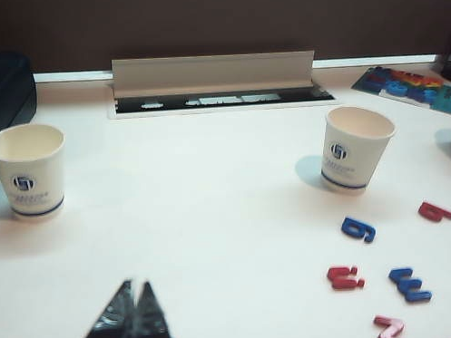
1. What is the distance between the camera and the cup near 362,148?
Roughly 43.7 centimetres from the viewpoint.
